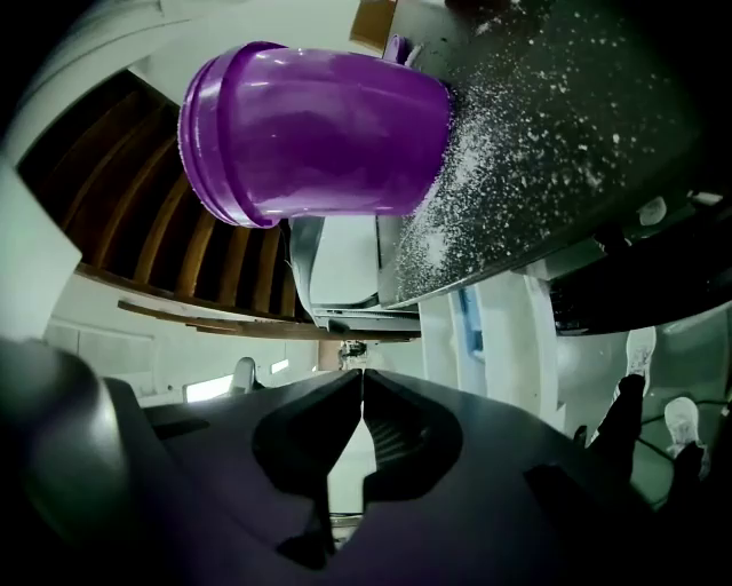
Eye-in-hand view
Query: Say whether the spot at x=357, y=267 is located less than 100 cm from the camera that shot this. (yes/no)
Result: yes
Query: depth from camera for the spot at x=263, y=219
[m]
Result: The camera is 0.140 m from the spot at x=263, y=219.
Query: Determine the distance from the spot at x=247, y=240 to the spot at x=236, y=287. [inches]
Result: I get 14.3 in.
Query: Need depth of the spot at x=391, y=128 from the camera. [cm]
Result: The depth is 7.9 cm.
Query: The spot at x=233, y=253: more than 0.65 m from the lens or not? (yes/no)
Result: yes
